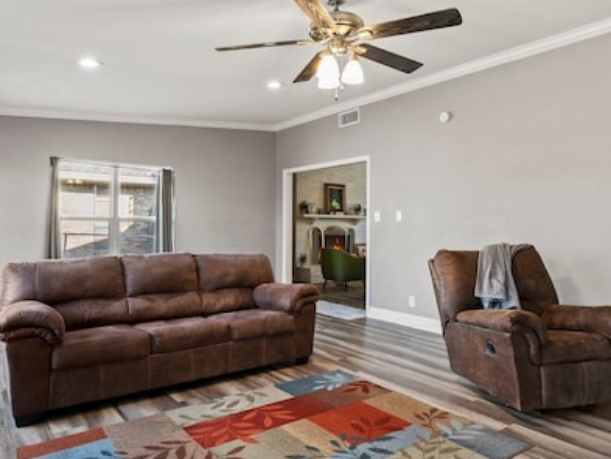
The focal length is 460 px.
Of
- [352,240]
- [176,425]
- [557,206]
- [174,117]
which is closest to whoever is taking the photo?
[176,425]

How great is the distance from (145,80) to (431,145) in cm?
306

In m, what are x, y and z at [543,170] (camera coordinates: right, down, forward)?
(2.06, -0.51, 4.05)

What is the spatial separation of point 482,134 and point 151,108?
399cm

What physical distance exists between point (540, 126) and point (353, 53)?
6.75 ft

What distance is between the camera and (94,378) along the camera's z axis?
115 inches

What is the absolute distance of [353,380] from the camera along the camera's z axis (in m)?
3.45

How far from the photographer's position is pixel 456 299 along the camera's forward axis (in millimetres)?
3392

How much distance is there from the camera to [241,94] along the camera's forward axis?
538 cm

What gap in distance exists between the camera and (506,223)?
4.30 metres

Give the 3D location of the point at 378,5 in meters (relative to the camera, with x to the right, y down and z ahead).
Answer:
(0.50, -1.53, 3.22)

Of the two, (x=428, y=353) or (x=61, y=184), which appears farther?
(x=61, y=184)

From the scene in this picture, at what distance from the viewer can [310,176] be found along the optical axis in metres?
8.98

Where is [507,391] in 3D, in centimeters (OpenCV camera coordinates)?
(124, 99, 284)

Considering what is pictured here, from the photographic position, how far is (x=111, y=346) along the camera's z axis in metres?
2.98

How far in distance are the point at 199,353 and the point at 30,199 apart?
149 inches

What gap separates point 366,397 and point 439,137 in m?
2.94

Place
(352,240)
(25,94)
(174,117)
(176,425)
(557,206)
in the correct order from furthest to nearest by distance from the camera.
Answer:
(352,240) > (174,117) > (25,94) > (557,206) > (176,425)

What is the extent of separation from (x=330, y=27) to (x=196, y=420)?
2.46 m

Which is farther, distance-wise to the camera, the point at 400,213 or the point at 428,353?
the point at 400,213

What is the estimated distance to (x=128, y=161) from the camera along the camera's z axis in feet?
20.7

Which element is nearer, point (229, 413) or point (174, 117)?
point (229, 413)

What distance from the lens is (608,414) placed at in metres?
2.85
